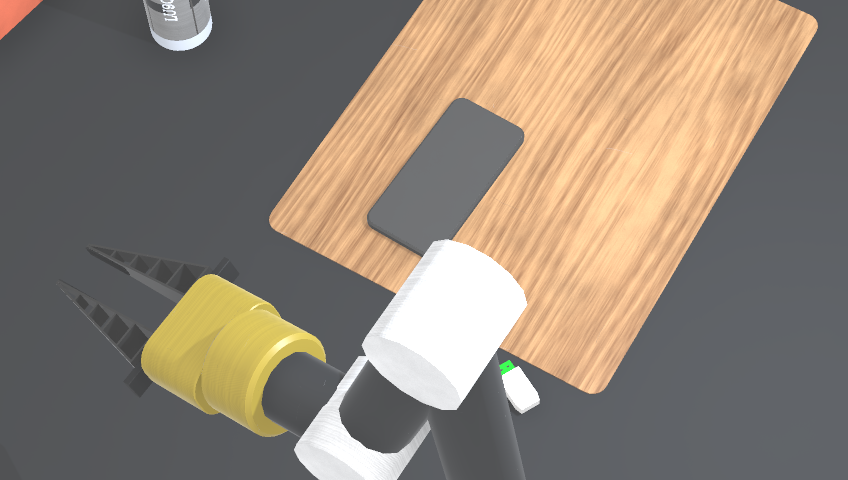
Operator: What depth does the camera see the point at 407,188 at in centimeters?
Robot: 153 cm.
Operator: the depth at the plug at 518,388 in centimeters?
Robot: 144 cm.
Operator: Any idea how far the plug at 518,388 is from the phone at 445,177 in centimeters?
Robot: 19 cm.
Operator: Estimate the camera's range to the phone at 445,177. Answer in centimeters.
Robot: 153 cm.
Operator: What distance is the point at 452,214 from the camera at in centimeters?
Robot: 152 cm.
